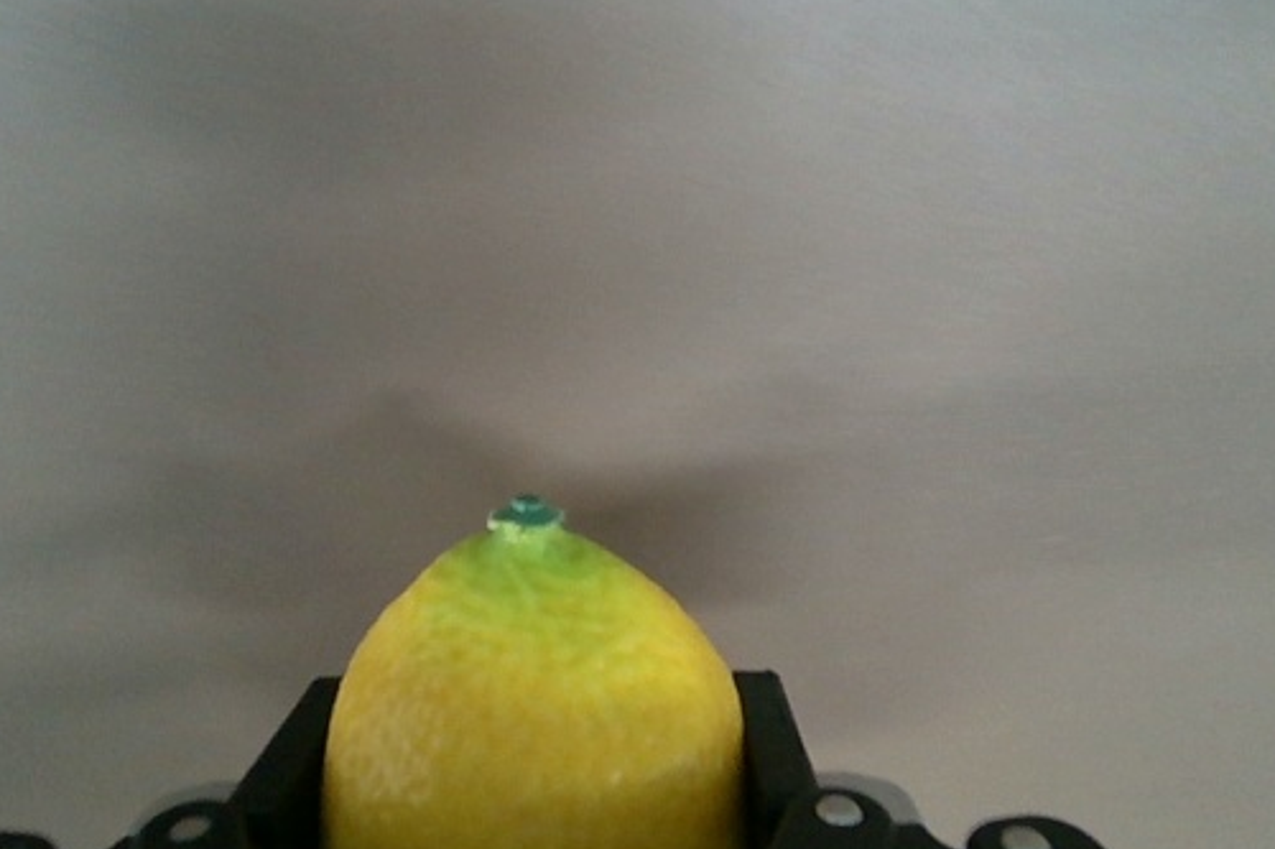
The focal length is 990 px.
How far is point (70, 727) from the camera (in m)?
0.229
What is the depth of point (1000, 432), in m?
0.199
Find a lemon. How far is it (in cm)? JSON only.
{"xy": [534, 778], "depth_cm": 11.3}
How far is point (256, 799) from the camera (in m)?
0.119
